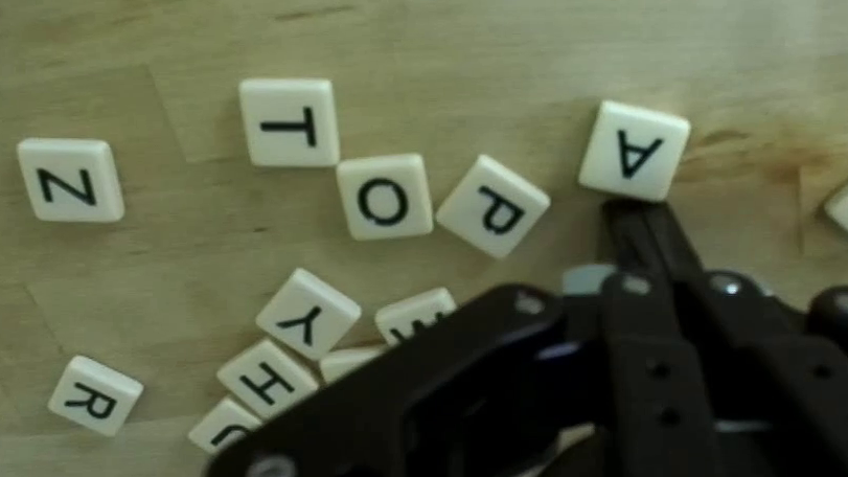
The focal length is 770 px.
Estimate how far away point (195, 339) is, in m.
0.191
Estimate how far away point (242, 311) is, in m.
0.186
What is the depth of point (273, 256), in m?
0.179
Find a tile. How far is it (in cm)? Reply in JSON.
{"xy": [635, 150], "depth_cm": 16.0}
